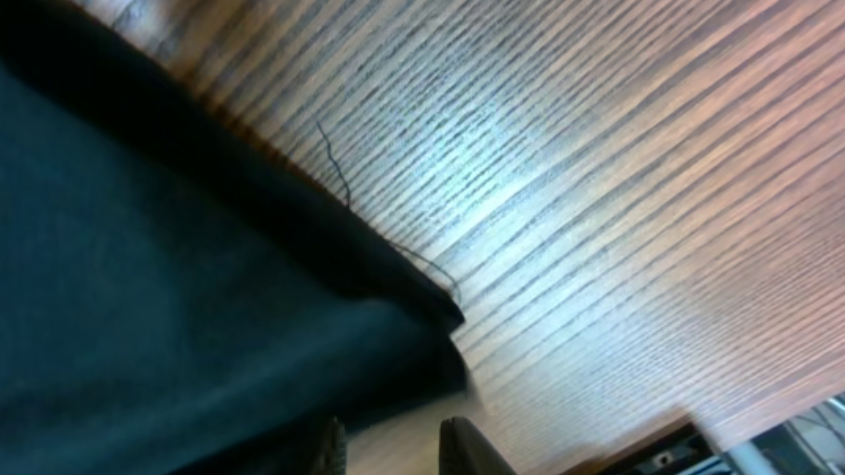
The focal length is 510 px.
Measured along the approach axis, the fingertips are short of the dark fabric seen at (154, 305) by 60 millimetres.
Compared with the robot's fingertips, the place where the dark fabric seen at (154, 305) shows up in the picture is higher.
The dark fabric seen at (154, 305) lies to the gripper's left.
